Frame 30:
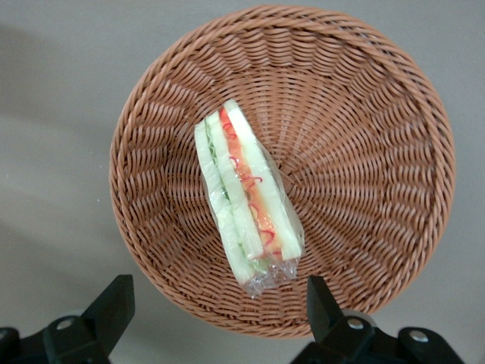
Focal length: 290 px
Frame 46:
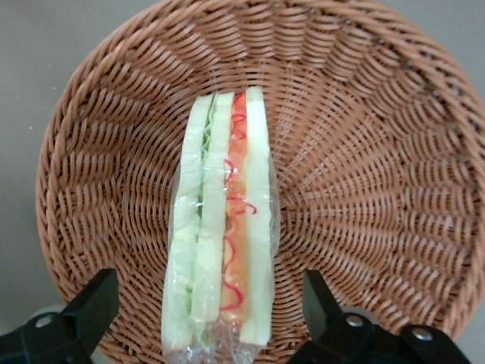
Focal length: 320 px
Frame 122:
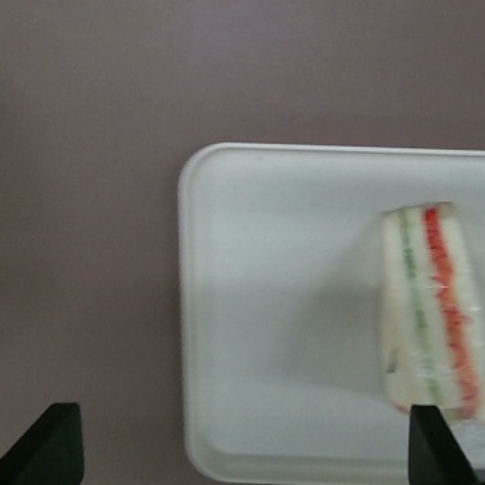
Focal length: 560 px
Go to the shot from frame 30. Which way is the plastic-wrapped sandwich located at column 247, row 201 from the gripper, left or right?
Right
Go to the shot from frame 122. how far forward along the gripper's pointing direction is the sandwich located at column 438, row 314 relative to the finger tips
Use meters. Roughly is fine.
0.17 m
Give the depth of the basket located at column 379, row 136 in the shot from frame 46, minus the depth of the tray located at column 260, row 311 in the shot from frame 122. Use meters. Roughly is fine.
-0.19 m
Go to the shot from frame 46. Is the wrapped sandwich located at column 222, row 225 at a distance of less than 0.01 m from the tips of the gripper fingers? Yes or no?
No
